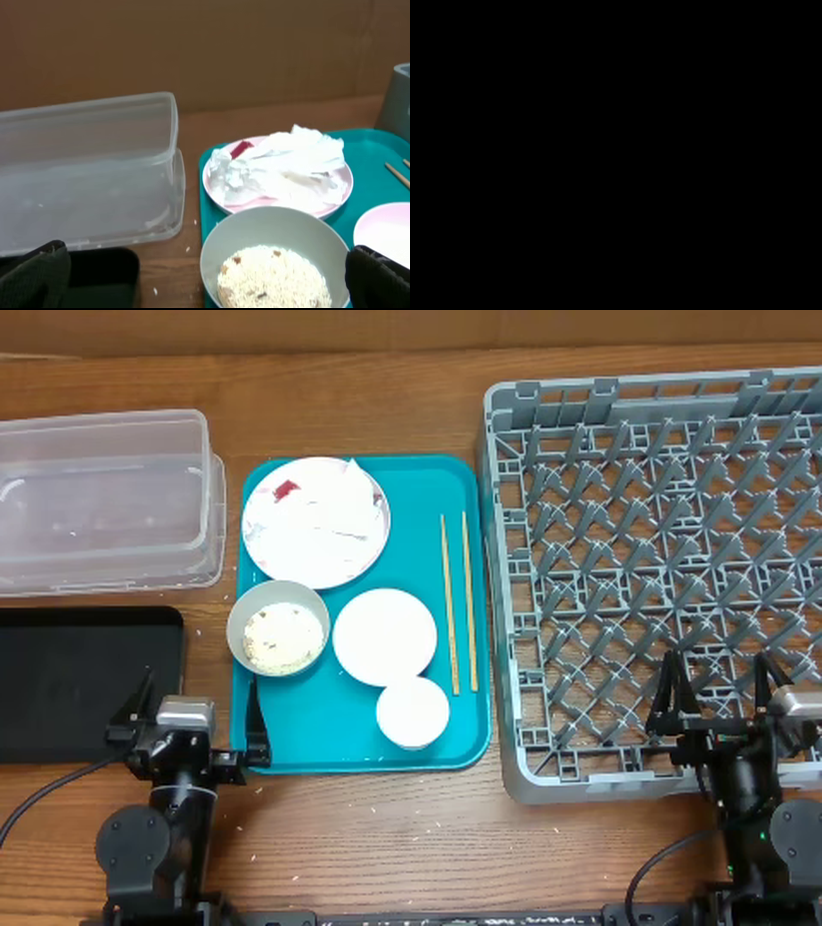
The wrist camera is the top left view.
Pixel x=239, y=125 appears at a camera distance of 54.6 centimetres.
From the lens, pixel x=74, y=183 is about 27.8 centimetres away.
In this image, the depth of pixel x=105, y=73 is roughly 57.8 centimetres.
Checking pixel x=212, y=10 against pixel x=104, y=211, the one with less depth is pixel x=104, y=211.
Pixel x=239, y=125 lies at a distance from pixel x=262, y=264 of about 32.1 centimetres.
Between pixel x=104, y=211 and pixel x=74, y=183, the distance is 4.8 centimetres.
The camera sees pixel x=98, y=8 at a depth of 51.5 centimetres.
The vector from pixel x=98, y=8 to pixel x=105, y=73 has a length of 11.8 centimetres.
